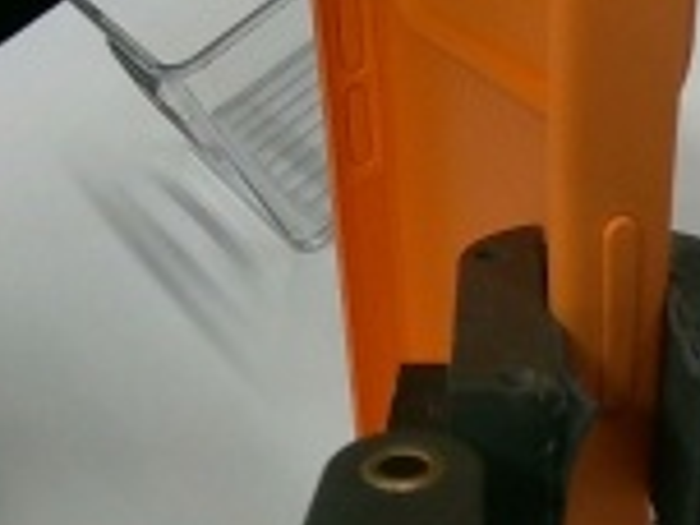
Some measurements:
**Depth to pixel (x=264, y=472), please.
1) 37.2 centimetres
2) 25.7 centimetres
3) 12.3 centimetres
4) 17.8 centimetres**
2

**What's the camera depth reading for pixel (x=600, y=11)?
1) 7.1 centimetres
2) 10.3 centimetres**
1

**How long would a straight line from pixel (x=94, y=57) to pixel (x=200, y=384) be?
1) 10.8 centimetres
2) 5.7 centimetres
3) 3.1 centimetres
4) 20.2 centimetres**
4

